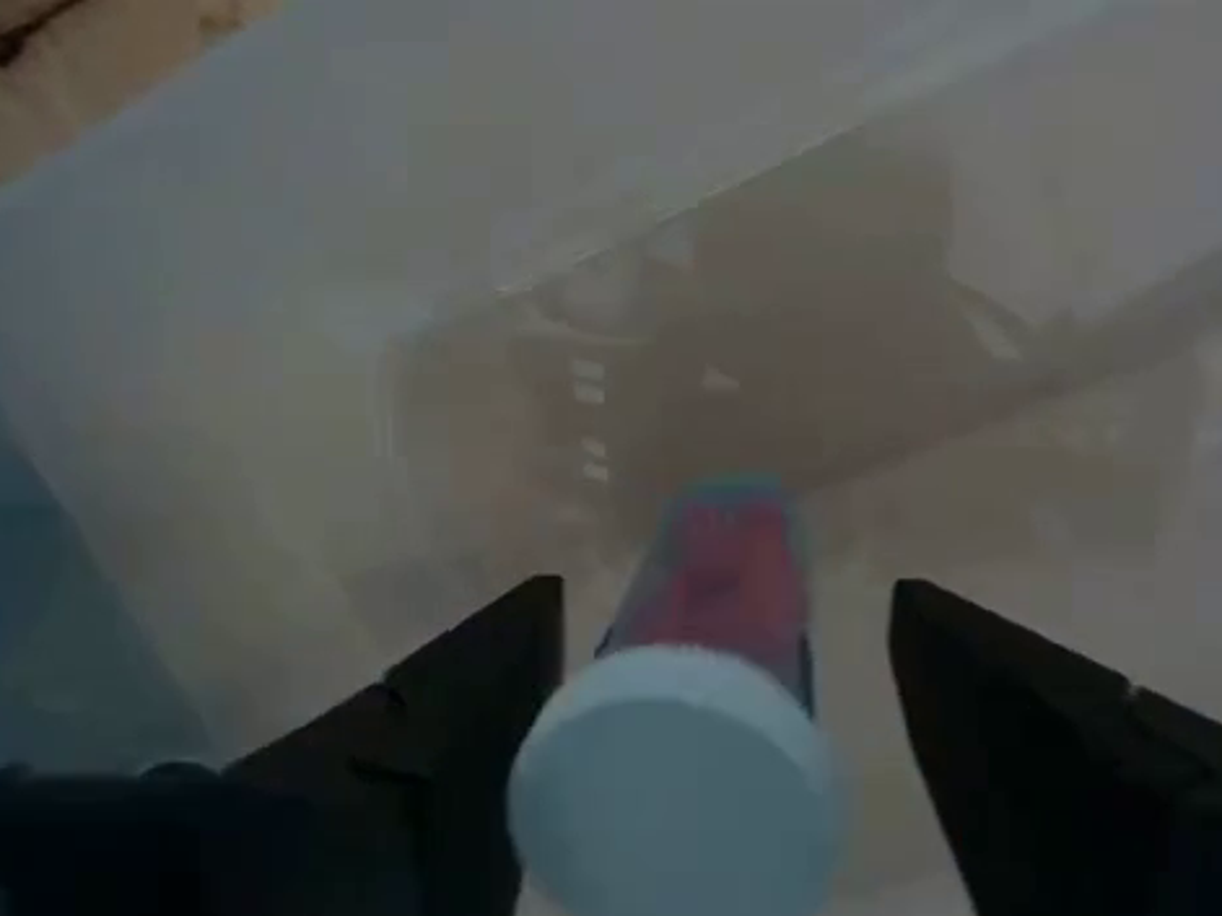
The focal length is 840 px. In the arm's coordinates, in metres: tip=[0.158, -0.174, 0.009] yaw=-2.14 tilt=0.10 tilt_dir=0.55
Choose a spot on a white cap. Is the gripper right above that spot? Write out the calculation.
White cap: pixel (675, 784)
Where the gripper would land: (739, 621)
Gap right in the picture ≈ -0.004 m
Gap up in the picture ≈ 0.008 m, ignoring height (the point only appears below the landing spot because of the viewpoint)
Picture right, in the arm's axes = (cos(yaw), sin(yaw)) = (cos(-2.14), sin(-2.14)) = (-0.539, -0.842)
Picture up, in the arm's axes = (-sin(yaw), cos(yaw)) = (0.842, -0.539)
Move = gap right * picture right + gap up * picture up = -0.004 * (-0.539, -0.842) + 0.008 * (0.842, -0.539) = (0.009, -0.001) m
Target = tip + move = (0.158, -0.174) + (0.009, -0.001) = (0.167, -0.175) m
Length of the move = sqrt(0.009^2 + (-0.001)^2) = 0.009 m
Lined up (within 0.02 m)? 0.009 < 0.02, so yes
